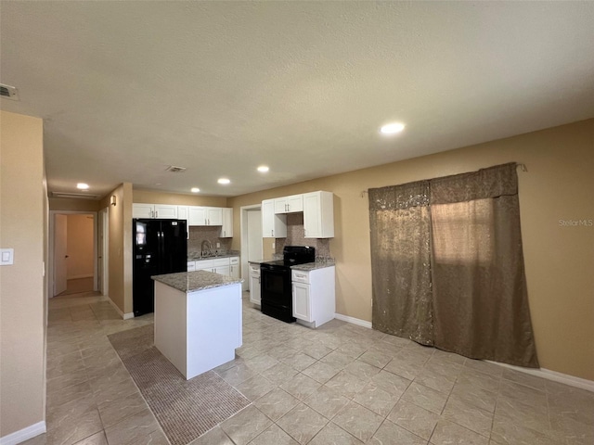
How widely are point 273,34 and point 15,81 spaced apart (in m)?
1.60

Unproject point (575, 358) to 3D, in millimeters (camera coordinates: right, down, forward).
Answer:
(2600, 1268, 2213)

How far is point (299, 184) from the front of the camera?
472 cm

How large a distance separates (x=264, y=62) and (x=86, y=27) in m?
0.80

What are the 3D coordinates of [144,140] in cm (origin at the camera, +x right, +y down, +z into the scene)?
(-154, -83, 240)

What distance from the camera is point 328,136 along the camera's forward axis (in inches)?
95.0

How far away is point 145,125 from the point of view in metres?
2.07

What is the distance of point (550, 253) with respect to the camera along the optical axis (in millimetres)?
2332

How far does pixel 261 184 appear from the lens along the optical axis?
187 inches

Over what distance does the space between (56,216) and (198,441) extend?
6.93 m

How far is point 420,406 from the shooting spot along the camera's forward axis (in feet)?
6.62

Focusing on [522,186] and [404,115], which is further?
[522,186]

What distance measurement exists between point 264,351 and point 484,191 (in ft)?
10.5

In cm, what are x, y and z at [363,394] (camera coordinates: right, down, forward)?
(61, 157, 217)

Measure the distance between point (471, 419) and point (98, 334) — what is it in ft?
15.4

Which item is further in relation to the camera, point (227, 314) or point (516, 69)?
point (227, 314)

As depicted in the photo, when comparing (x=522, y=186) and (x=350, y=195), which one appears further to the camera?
(x=350, y=195)

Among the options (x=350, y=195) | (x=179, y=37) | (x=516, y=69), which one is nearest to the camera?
(x=179, y=37)

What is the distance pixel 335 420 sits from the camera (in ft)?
6.16

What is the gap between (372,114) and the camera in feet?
6.40

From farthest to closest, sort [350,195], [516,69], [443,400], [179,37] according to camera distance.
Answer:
[350,195] > [443,400] > [516,69] > [179,37]

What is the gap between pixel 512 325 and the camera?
2479 millimetres

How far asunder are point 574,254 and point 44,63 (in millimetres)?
4228
